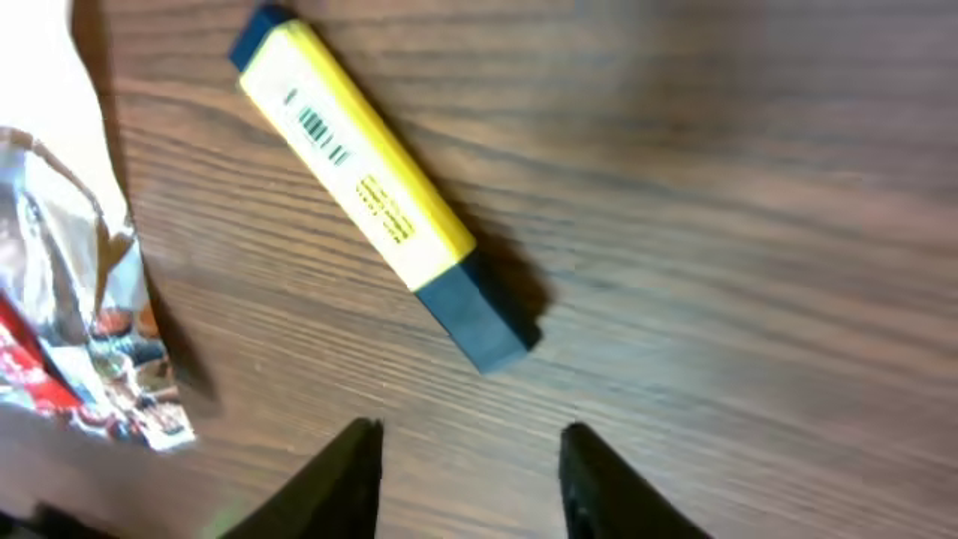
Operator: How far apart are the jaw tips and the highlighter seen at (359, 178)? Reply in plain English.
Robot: Straight-line range from the fingertips to the highlighter seen at (359, 178): 7.6 cm.
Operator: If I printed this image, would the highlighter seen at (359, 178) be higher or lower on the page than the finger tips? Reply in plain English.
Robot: The highlighter seen at (359, 178) is higher in the image.
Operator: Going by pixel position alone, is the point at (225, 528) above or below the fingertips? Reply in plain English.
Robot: The point at (225, 528) appears below the fingertips in the picture.
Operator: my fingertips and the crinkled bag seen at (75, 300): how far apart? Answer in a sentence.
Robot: The Euclidean distance from the gripper fingertips to the crinkled bag seen at (75, 300) is 18.6 cm.
